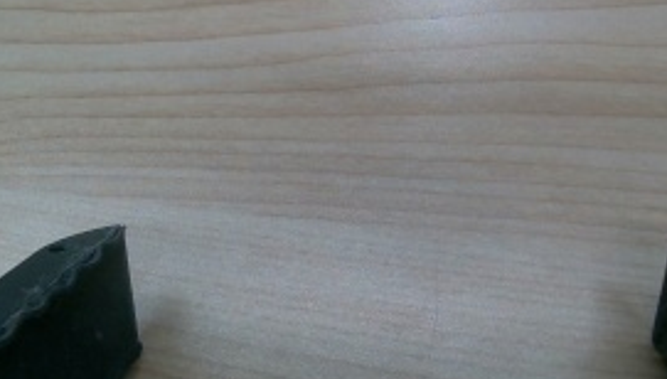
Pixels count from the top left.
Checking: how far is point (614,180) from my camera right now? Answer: 4.4 inches
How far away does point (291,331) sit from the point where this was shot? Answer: 3.8 inches
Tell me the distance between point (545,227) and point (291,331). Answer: 2.1 inches
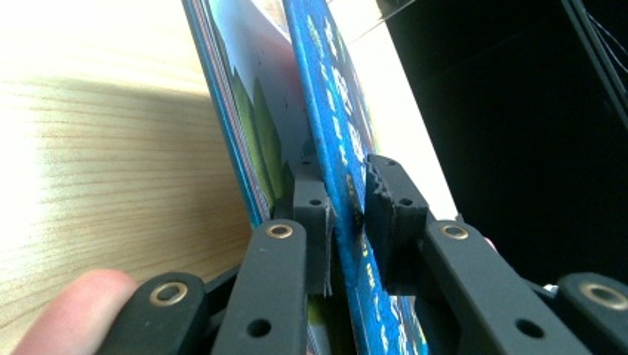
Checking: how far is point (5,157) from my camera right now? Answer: 4.5 inches
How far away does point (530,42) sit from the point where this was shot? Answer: 43.5 inches
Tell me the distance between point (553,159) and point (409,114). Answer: 26.2 inches
